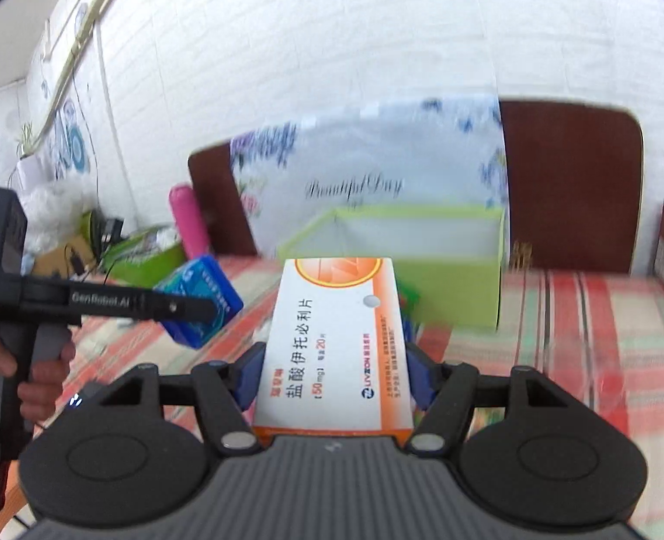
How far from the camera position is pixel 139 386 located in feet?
0.241

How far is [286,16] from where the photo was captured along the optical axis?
0.419 metres

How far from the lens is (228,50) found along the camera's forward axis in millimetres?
498

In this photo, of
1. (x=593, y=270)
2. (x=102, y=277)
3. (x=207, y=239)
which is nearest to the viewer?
(x=593, y=270)

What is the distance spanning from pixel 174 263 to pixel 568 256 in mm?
765

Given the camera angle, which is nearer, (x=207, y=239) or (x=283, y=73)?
(x=283, y=73)

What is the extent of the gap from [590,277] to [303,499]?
0.465 metres

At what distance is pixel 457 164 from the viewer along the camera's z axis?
402mm

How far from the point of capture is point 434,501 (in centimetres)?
4.0

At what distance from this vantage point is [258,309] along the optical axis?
1.560ft

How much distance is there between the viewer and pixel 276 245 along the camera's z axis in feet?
2.103

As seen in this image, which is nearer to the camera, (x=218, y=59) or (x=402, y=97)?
(x=402, y=97)

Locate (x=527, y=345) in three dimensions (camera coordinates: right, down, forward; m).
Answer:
(0.206, 0.080, 0.289)

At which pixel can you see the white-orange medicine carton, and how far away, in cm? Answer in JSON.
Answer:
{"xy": [335, 348], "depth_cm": 12.0}

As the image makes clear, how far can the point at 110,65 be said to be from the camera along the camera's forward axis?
0.680 meters

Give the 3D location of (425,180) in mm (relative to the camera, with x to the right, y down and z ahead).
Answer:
(134, -127, 435)

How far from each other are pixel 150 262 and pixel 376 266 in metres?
0.632
